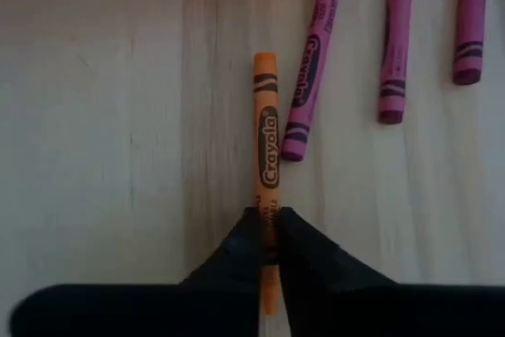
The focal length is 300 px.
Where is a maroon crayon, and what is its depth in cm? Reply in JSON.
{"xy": [463, 51], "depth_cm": 11.5}
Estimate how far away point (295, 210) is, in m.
0.109
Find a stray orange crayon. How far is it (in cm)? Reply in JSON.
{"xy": [266, 65], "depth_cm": 10.3}
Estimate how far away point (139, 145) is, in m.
0.105
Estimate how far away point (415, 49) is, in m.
0.118
